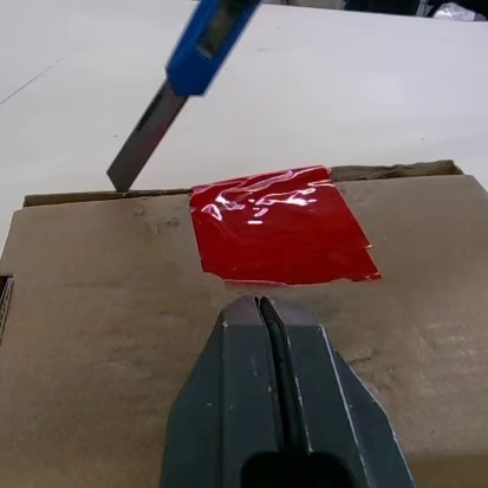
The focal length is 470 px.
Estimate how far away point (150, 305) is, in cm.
11.2
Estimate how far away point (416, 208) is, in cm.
14.1
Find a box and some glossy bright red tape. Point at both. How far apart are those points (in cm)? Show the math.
Box: pixel (475, 342), depth ~ 10.5 cm
Glossy bright red tape: pixel (275, 228), depth ~ 13.3 cm
Difference in the image plane ~ 5.1 cm
Depth difference = 13.3 - 10.5 = 2.8 cm
Straight-line distance = sqrt(difference in the image plane**2 + depth difference**2) = sqrt(5.1**2 + 2.8**2) = 5.8 cm
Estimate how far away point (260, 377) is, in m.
0.07
